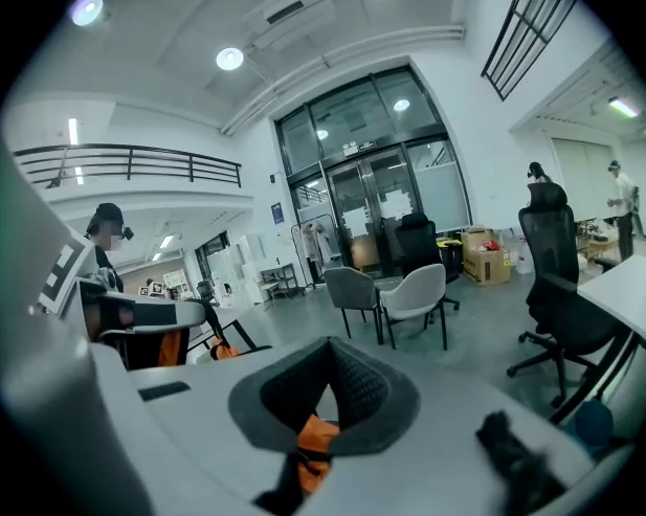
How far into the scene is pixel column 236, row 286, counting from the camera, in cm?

384.0 cm

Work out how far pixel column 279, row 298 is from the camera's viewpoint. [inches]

142.2 in

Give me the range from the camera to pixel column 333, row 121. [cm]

290.9 cm

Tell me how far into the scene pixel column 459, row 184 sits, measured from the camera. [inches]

84.8 in

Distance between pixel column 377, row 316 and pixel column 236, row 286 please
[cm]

376.0 cm

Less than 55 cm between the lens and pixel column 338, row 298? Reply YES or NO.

NO

